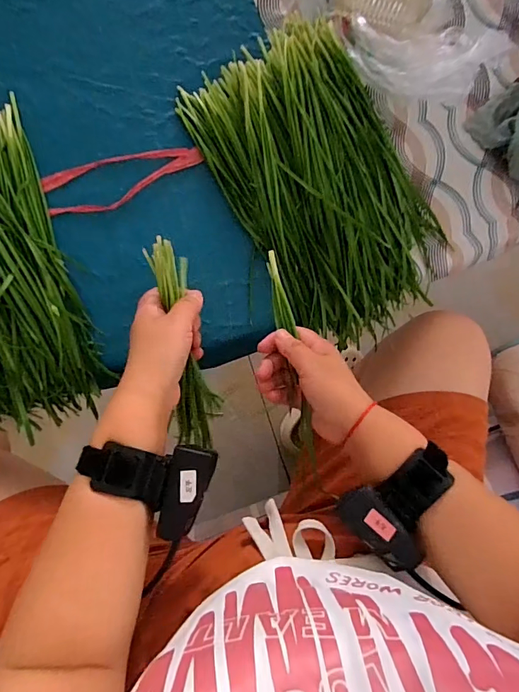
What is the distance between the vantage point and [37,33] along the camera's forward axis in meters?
0.46

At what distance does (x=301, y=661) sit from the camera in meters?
0.20

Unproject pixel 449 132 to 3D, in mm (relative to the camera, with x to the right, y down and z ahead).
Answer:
(228, -256, 502)

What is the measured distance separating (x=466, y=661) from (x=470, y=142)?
52.3 centimetres

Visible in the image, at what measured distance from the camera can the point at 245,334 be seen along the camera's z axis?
1.537 ft

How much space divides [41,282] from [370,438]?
358mm

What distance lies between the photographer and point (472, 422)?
0.47 meters

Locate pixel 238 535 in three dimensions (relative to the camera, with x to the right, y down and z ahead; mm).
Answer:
(-20, 181, 401)

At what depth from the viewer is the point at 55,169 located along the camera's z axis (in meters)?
0.45

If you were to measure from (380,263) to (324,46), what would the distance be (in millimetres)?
236

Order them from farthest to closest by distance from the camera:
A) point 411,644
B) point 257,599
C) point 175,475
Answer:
point 175,475, point 257,599, point 411,644

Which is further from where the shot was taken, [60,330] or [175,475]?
[60,330]

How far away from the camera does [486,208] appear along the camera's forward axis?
19.86 inches

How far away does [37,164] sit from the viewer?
0.45 meters

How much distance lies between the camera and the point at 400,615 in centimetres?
22.2

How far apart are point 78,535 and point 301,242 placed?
0.34 m

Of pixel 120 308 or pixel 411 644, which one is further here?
pixel 120 308

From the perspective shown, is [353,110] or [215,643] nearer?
[215,643]

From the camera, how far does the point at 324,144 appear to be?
443mm

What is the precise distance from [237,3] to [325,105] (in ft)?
0.55

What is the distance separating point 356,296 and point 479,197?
0.20 meters

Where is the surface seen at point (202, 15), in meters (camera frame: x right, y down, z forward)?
(-0.064, -0.371, 0.470)

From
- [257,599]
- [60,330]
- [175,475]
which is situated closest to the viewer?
[257,599]
